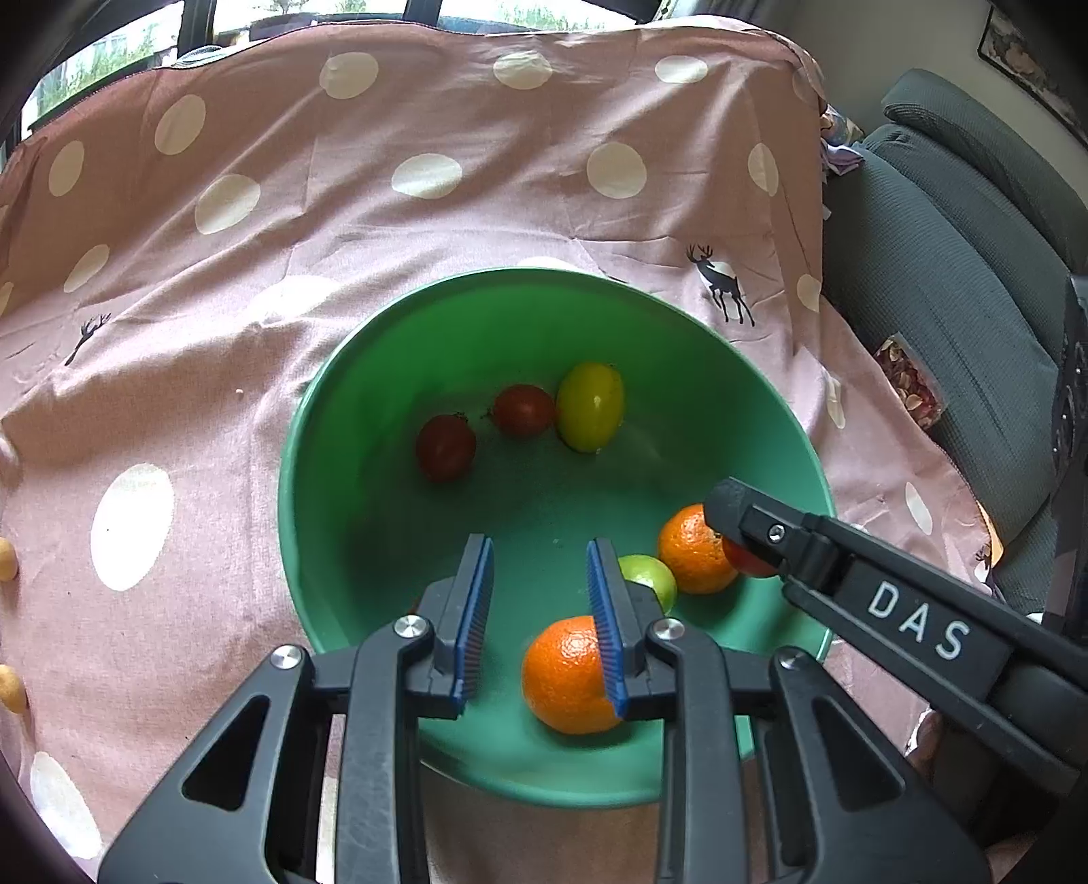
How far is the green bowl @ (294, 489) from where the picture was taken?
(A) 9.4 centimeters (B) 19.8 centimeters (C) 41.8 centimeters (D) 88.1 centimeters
A
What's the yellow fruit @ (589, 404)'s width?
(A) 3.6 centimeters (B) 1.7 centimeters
A
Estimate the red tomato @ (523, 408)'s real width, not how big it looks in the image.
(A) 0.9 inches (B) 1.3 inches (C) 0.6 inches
B
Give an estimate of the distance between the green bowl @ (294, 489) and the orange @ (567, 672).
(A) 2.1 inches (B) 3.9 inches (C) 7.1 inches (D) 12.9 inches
B
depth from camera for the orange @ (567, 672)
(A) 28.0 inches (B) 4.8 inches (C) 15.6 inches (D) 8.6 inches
B
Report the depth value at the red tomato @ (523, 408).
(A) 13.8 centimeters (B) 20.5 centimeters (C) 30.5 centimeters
B
